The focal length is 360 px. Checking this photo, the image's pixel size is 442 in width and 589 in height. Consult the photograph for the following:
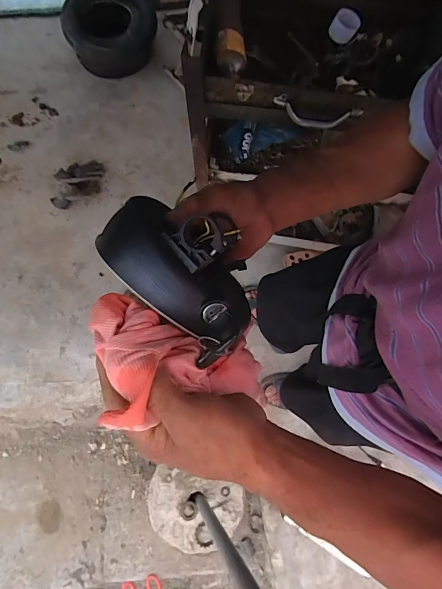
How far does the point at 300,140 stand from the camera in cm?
103.3

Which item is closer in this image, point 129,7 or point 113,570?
point 113,570

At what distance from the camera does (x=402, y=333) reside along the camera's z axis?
0.364 metres

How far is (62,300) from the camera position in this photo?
1347 mm

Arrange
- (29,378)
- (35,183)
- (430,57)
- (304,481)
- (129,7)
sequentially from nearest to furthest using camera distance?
(304,481) → (430,57) → (29,378) → (35,183) → (129,7)

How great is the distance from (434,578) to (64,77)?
81.58 inches

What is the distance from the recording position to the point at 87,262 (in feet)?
4.531

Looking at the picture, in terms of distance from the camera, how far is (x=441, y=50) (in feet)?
2.551

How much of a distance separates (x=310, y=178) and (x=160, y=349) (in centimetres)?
24.6

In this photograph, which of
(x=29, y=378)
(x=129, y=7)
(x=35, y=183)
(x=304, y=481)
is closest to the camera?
(x=304, y=481)

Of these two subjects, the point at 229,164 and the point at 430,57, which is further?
the point at 229,164

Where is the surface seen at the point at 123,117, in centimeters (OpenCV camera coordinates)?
(-43.7, -78.8, 155.2)

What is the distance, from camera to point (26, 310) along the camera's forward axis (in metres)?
1.337

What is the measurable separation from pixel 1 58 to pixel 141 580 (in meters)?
2.300

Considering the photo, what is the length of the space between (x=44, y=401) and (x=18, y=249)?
0.606 m

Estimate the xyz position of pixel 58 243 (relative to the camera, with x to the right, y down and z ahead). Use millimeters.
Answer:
(-646, -203, 1399)

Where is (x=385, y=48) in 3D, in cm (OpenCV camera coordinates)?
(37.2, -55.7, 79.8)

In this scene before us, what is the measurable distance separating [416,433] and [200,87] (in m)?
0.709

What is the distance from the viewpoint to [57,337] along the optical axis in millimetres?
1328

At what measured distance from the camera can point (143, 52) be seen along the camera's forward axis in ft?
5.255

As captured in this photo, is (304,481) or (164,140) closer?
(304,481)

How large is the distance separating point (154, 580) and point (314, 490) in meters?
1.464

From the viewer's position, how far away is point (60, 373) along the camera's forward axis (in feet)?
4.320
